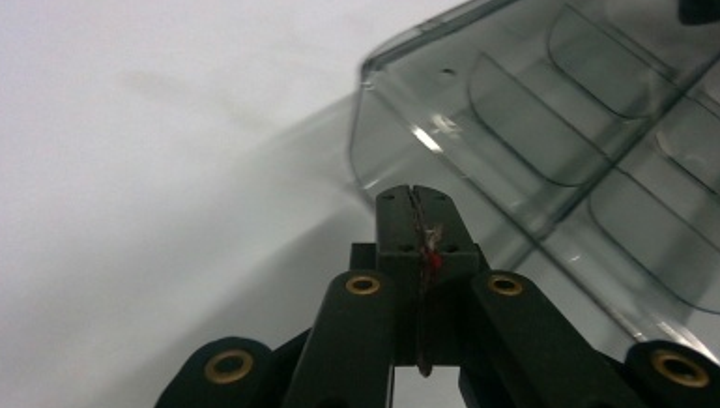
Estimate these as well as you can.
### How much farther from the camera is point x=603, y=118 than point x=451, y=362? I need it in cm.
11.2

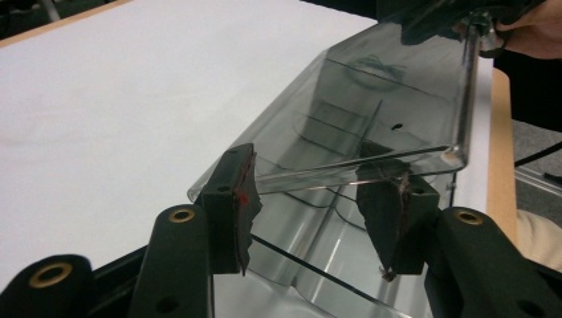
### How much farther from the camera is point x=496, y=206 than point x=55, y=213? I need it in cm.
4.9

